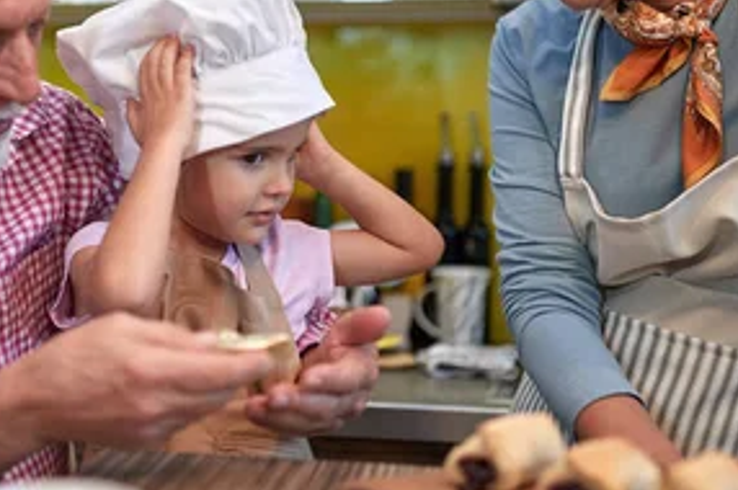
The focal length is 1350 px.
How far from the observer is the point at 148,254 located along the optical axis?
1473mm

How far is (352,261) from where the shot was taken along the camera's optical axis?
6.39 ft

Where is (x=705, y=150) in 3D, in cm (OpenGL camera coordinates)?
(39, 11, -162)

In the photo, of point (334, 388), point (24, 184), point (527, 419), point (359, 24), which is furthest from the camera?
point (359, 24)

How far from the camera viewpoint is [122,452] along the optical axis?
131 cm

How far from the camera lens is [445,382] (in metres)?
2.73

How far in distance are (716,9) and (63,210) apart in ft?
2.67

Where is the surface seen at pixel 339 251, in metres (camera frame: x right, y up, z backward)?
(-0.04, -0.01, -1.94)

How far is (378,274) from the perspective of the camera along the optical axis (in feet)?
6.47

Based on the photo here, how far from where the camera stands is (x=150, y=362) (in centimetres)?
109

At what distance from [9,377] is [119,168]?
629 mm

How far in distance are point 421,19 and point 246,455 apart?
2033 millimetres

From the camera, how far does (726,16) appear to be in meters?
1.63

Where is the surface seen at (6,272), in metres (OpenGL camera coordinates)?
(-0.41, -0.03, -1.50)

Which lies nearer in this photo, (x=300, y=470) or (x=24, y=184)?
(x=300, y=470)

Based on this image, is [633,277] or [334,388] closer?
[334,388]

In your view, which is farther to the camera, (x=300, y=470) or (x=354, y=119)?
(x=354, y=119)

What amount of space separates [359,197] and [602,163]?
0.39m

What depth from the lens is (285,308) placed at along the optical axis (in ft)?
5.78

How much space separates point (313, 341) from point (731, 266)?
514 millimetres

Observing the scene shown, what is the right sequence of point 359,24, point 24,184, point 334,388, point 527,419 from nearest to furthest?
point 527,419 < point 334,388 < point 24,184 < point 359,24

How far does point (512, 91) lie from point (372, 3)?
1261 mm

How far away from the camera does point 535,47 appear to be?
1.76m
